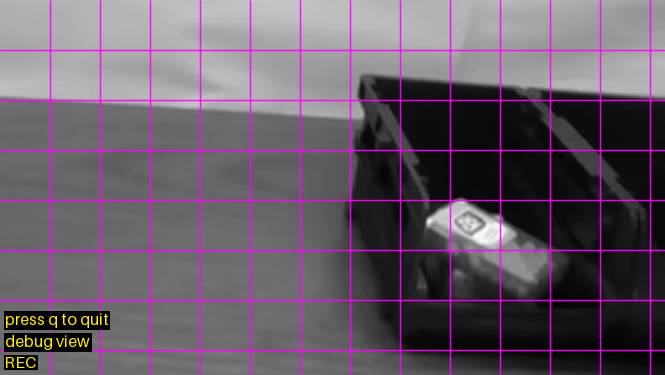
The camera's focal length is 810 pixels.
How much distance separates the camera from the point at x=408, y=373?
15.0 in

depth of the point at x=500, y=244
16.0 in

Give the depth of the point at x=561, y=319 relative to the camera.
15.2 in

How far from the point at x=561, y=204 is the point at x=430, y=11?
8.2 in

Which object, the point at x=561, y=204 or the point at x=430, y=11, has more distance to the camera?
The point at x=430, y=11

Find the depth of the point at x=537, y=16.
23.7 in

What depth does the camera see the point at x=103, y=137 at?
21.4 in

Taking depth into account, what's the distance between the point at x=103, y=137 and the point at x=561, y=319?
12.6 in

